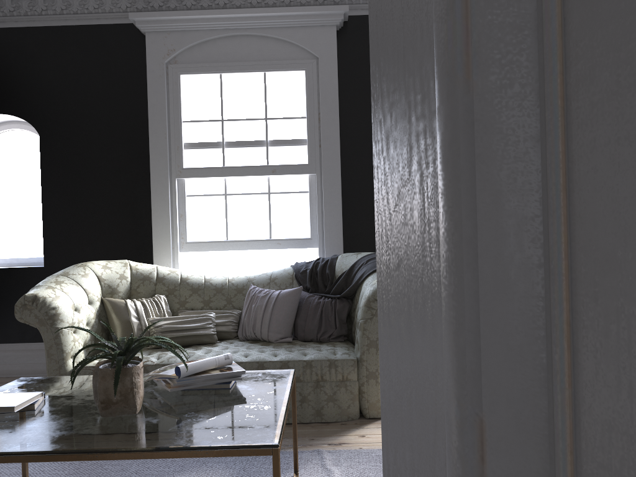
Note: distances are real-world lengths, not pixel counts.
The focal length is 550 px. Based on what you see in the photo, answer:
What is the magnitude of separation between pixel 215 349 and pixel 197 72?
9.08ft

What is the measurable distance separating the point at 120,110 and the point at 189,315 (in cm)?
236

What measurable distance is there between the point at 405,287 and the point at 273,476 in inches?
67.8

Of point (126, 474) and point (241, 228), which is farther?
point (241, 228)

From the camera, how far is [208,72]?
5.34 meters

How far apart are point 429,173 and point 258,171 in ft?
17.1

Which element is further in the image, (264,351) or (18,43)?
(18,43)

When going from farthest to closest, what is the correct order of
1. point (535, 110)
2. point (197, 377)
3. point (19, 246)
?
point (19, 246)
point (197, 377)
point (535, 110)

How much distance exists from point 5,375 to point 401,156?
6204 mm

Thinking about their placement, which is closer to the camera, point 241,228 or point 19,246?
point 241,228

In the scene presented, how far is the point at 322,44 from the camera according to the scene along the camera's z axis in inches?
209

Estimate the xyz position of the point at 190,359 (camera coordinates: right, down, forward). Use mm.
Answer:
(-896, 774, 3883)

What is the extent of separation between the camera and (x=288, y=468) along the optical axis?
2.99m

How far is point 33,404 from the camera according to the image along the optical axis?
2280 mm

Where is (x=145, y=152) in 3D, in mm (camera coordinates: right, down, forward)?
(-1714, -962, 5458)

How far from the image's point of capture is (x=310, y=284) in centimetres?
468

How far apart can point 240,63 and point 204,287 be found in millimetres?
2217

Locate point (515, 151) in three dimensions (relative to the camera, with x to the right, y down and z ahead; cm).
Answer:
(7, -3, 19)

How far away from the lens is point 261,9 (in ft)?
17.0

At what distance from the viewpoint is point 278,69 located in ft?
17.5

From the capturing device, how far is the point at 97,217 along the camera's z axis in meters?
5.47

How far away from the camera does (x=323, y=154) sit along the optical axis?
17.4 ft

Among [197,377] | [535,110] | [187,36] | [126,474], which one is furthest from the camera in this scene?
[187,36]
